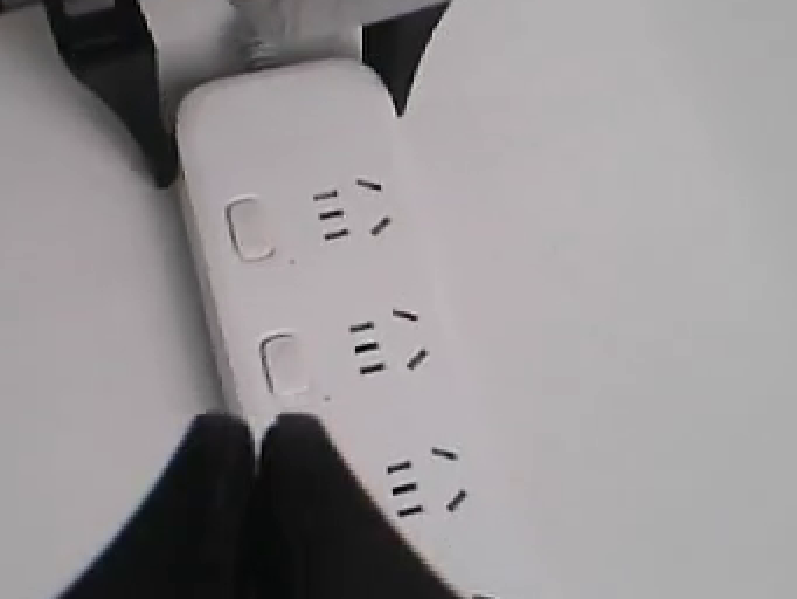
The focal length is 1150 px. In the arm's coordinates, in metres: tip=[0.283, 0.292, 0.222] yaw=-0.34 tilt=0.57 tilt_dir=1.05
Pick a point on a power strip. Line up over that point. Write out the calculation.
Power strip: pixel (328, 319)
Going straight down, the gripper lands at: (138, 500)
Error right in the image ~ 0.052 m
Error up in the image ~ 0.053 m
Image right, in the arm's axes = (cos(yaw), sin(yaw)) = (cos(-0.34), sin(-0.34)) = (0.943, -0.333)
Image up, in the arm's axes = (-sin(yaw), cos(yaw)) = (0.333, 0.943)
Move = error right * image right + error up * image up = 0.052 * (0.943, -0.333) + 0.053 * (0.333, 0.943) = (0.067, 0.033) m
Target = tip + move = (0.283, 0.292) + (0.067, 0.033) = (0.350, 0.325) m
Distance to move = sqrt(0.067**2 + 0.033**2) = 0.075 m
Lined up before moving (within 0.02 m)? 0.075 >= 0.02, so no
